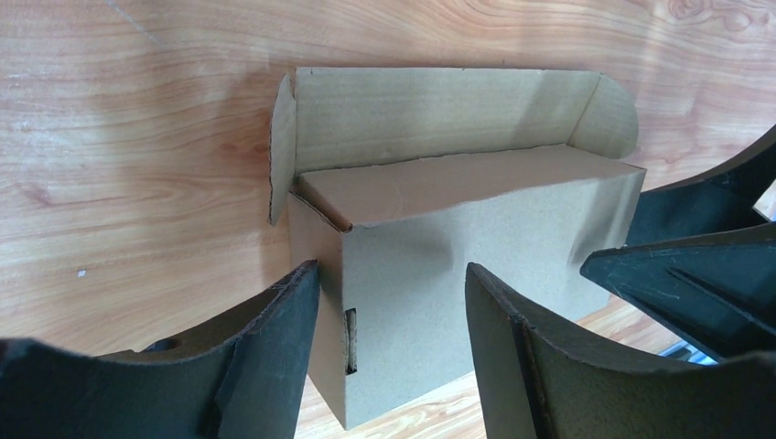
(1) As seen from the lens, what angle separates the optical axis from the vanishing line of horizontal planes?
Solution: 53 degrees.
